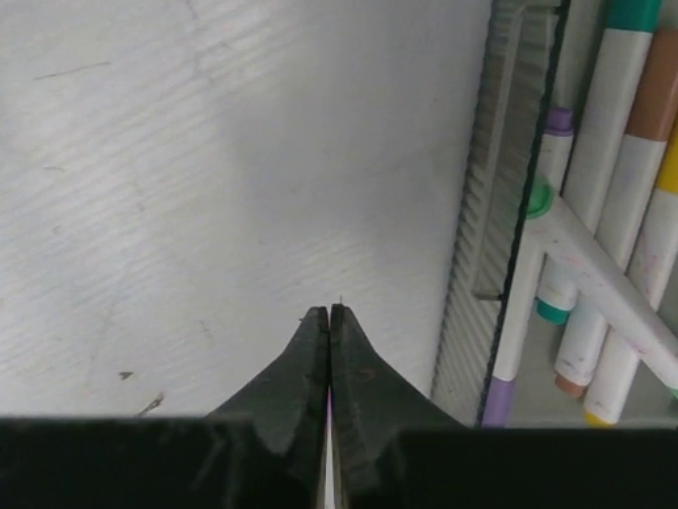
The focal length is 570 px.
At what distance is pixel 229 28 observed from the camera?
16.4cm

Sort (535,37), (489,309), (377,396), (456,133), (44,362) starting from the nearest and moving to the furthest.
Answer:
(377,396)
(535,37)
(489,309)
(456,133)
(44,362)

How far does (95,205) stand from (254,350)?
0.074 metres

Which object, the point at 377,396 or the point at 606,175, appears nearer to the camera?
the point at 377,396

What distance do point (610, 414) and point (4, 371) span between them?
220 mm

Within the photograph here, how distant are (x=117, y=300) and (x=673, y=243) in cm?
18.5

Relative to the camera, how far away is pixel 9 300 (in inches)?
7.63

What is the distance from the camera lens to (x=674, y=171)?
0.572ft

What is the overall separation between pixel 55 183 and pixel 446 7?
0.132m

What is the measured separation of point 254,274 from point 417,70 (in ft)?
0.280

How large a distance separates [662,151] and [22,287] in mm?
211

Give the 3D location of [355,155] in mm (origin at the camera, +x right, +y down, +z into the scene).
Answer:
(5, -32, 181)

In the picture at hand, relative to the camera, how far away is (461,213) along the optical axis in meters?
0.188

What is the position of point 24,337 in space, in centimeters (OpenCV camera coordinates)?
(-11.2, 2.9, 20.0)

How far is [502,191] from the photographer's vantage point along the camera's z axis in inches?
5.71

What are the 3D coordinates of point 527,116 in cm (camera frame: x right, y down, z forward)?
(4.3, -3.2, 13.1)

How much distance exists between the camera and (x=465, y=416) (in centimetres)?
17.2

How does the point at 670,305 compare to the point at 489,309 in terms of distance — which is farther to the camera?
the point at 670,305

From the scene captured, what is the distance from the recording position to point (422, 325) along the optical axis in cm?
20.7

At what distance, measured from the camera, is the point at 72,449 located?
32 millimetres

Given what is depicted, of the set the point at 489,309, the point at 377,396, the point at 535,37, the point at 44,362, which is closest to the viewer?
the point at 377,396

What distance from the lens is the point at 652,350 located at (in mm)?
186

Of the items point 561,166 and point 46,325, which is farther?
point 46,325
